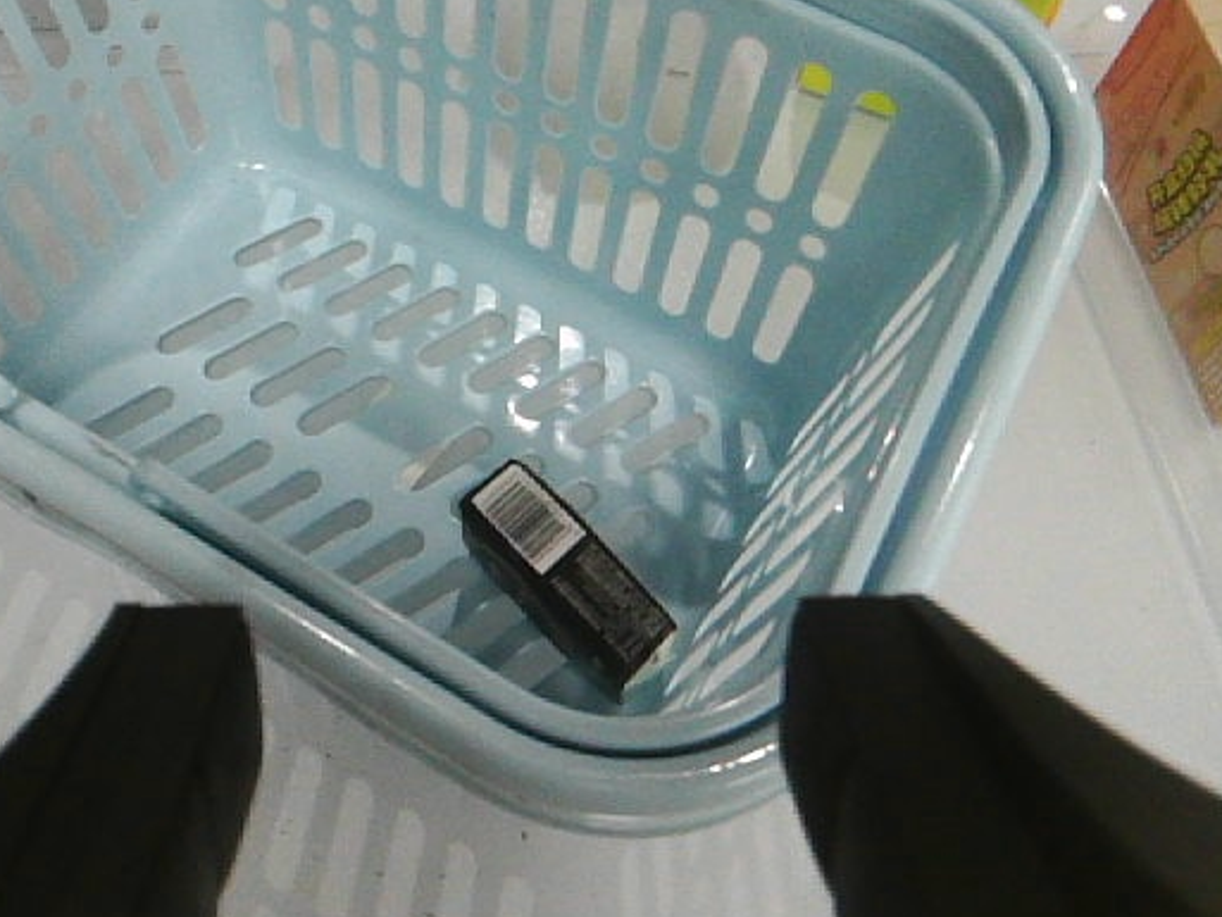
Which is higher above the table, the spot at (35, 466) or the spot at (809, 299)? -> The spot at (35, 466)
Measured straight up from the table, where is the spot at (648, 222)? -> Approx. 2.7 inches
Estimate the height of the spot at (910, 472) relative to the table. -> Approx. 7.3 inches
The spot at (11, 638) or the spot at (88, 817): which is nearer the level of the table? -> The spot at (11, 638)
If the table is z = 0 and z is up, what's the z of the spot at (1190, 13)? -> Approx. 3.3 inches
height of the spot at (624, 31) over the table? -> Approx. 5.4 inches
